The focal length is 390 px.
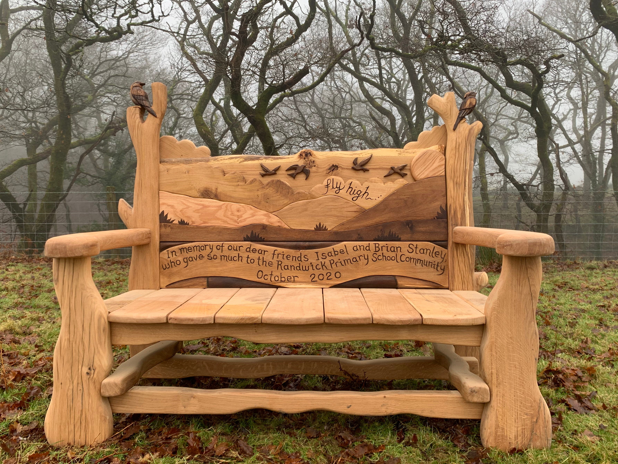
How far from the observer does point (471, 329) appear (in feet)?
5.65

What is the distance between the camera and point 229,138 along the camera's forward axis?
9.65 meters

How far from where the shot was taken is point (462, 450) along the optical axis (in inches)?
69.3

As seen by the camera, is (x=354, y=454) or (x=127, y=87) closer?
(x=354, y=454)

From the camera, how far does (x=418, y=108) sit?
983 centimetres

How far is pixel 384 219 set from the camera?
2.29m

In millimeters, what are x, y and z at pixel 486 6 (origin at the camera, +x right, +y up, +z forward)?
(3044, 3866, 6770)

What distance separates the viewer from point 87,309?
1.69 meters

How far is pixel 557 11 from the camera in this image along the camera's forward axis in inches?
389

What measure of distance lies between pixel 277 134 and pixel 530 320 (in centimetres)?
825

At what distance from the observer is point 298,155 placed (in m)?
2.33

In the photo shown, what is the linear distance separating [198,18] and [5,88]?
499 centimetres

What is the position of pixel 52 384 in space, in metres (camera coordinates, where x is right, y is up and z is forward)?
(-1.46, -0.87, 2.22)

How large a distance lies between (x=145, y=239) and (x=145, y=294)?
0.32m

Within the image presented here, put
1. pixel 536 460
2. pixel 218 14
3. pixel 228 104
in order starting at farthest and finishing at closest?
1. pixel 228 104
2. pixel 218 14
3. pixel 536 460

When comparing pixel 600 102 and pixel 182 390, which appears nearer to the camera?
pixel 182 390

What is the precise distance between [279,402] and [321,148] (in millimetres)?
7879

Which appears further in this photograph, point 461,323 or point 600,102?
point 600,102

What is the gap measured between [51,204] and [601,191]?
11.4 metres

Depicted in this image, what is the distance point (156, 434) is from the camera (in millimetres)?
1872

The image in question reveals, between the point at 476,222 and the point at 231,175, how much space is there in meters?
7.05

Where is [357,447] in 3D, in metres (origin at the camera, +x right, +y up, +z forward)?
(0.21, -0.96, 1.77)

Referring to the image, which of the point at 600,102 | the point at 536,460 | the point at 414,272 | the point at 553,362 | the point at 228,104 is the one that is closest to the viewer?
the point at 536,460
